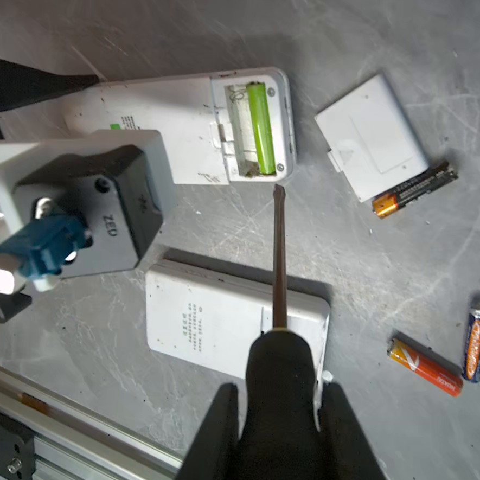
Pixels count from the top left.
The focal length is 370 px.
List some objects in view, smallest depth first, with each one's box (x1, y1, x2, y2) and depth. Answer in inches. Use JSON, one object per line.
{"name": "green battery", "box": [247, 82, 276, 175], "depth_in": 7.0}
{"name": "black and orange battery", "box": [372, 161, 458, 219], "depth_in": 7.4}
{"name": "orange battery", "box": [388, 337, 463, 397], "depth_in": 8.0}

